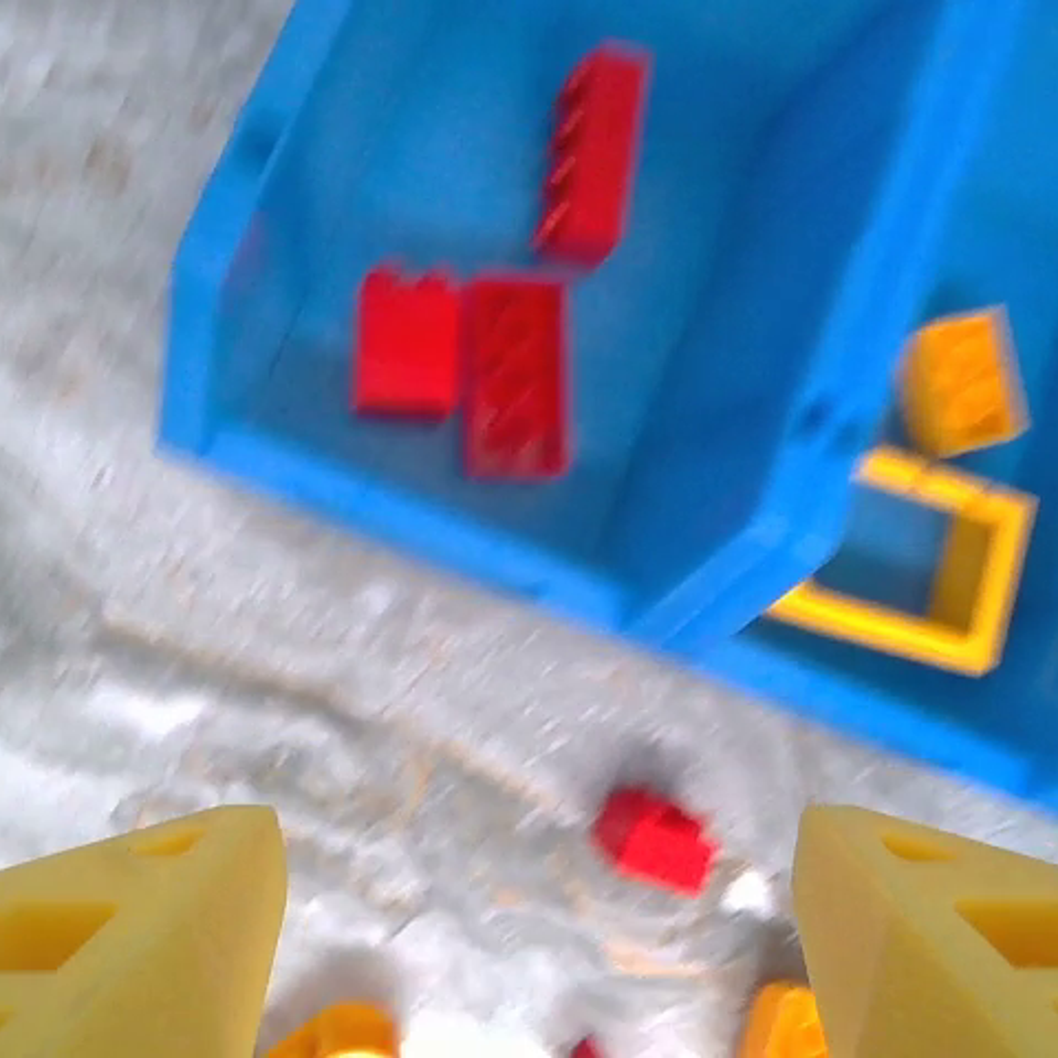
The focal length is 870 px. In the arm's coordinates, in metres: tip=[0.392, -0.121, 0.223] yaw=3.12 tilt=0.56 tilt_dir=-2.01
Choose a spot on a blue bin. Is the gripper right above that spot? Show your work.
Blue bin: pixel (739, 329)
Spot straight below the gripper: (391, 667)
Offset right in the image ≈ 0.100 m
Offset up in the image ≈ 0.105 m
Image right, in the arm's axes = (cos(yaw), sin(yaw)) = (cos(3.12), sin(3.12)) = (-1.000, 0.022)
Image up, in the arm's axes = (-sin(yaw), cos(yaw)) = (-0.022, -1.000)
Move = offset right × image right + offset up × image up = 0.100 × (-1.000, 0.022) + 0.105 × (-0.022, -1.000) = (-0.102, -0.103) m
Goal = tip + move = (0.392, -0.121) + (-0.102, -0.103) = (0.290, -0.224) m
Length of the move = √((-0.102)² + (-0.103)²) = 0.145 m
Lined up (within 0.02 m)? 0.145 ≥ 0.02, so no
